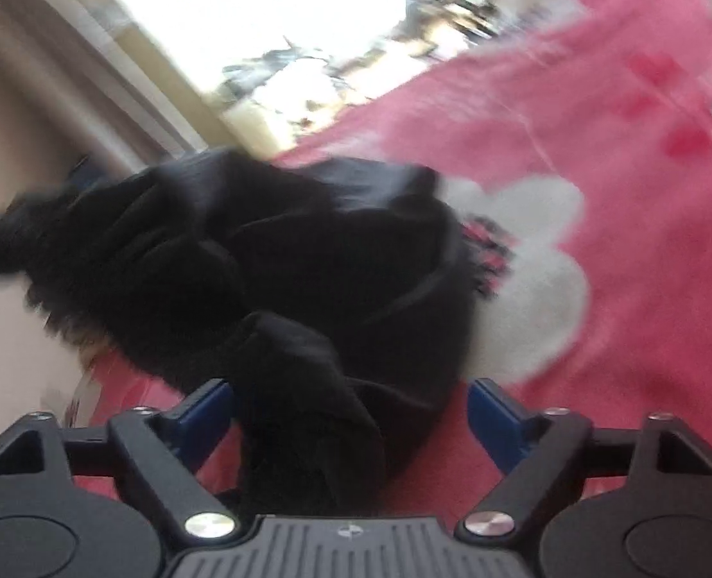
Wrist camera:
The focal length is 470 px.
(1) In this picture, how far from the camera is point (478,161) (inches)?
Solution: Its depth is about 16.3 inches.
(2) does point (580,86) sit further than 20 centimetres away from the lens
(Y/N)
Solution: Y
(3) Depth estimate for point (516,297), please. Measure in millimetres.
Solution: I'd estimate 284 millimetres.
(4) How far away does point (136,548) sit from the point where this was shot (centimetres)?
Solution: Approximately 5.1 centimetres.
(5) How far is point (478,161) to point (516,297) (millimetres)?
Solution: 178 millimetres or so.
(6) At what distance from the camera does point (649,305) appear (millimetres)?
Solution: 220 millimetres from the camera.
